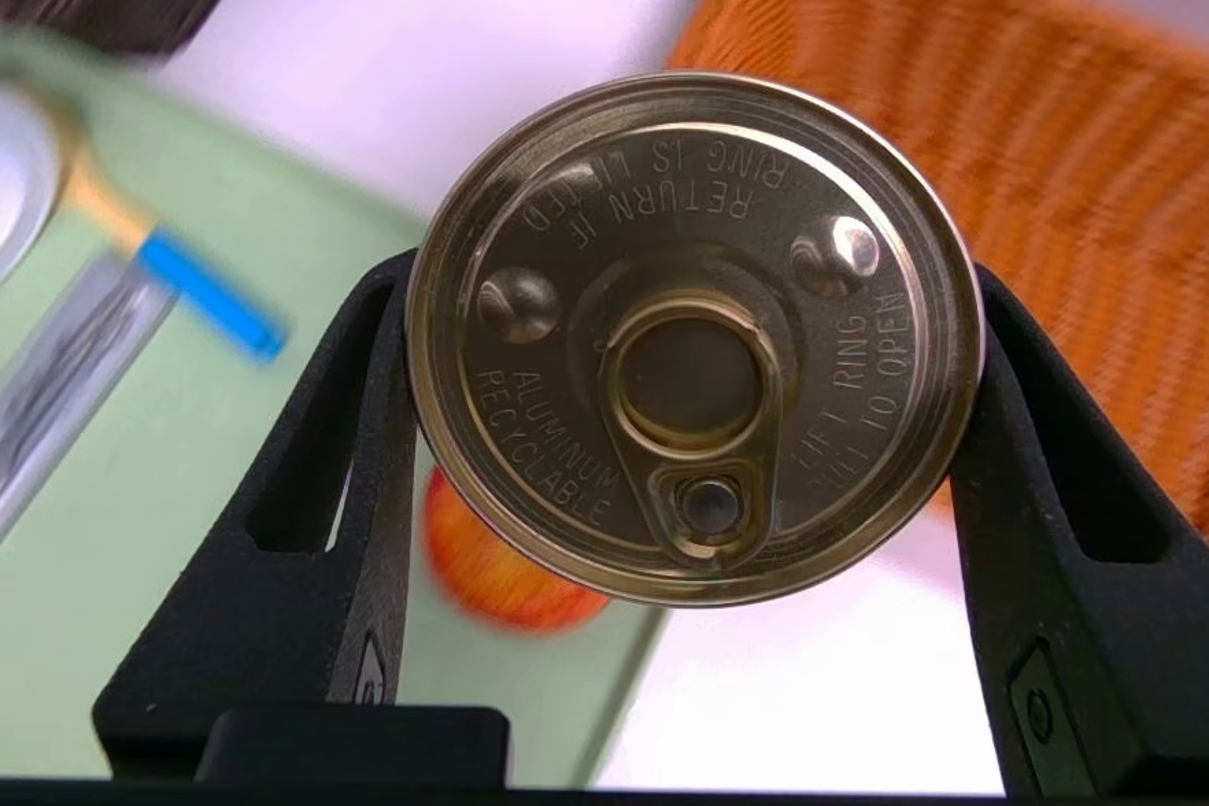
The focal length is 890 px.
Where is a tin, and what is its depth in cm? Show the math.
Location: (698, 300)
Edge pixels: (409, 339), (982, 339)
Span in the image = 982 - 409 = 573 px
Physical span ≈ 6.7 cm
Depth = focal length · physical span / span in the image = 890 · 6.7 / 573 = 10.4 cm
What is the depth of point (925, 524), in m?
0.349
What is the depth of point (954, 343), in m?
0.102
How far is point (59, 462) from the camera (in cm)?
34.5
